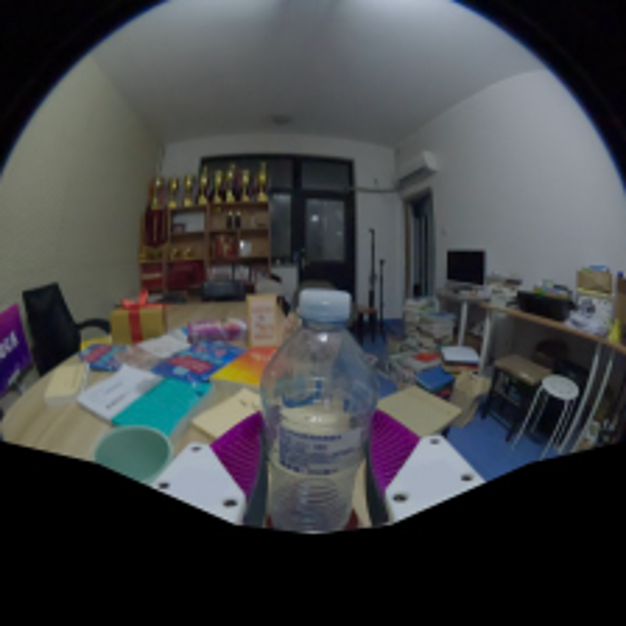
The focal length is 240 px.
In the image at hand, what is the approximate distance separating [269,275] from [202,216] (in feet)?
4.163

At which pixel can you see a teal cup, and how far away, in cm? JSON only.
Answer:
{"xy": [129, 451], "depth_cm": 15.0}

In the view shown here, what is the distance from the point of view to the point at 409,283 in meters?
3.746

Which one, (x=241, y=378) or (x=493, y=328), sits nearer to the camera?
(x=241, y=378)

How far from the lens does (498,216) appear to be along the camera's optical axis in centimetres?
161.7

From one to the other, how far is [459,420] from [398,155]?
3923mm

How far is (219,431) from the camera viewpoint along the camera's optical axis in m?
0.299

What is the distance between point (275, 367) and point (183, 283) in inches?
131.00

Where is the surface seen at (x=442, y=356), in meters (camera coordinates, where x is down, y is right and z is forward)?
(0.356, 1.022, 1.732)

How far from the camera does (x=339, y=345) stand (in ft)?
0.342

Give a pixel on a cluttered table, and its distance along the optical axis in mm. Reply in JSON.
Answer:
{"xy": [169, 392], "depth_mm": 384}

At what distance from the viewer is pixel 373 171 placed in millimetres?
3431

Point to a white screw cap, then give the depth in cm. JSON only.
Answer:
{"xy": [325, 306], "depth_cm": 10.2}

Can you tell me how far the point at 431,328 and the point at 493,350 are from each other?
729 mm

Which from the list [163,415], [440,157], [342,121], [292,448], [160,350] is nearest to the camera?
[292,448]

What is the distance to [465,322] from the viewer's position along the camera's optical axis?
79.12 inches

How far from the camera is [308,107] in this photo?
7.465 feet

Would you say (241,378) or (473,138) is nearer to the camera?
(241,378)

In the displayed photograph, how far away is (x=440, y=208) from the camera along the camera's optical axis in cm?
254.5

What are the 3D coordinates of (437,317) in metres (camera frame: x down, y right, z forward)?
(0.048, 1.059, 1.921)
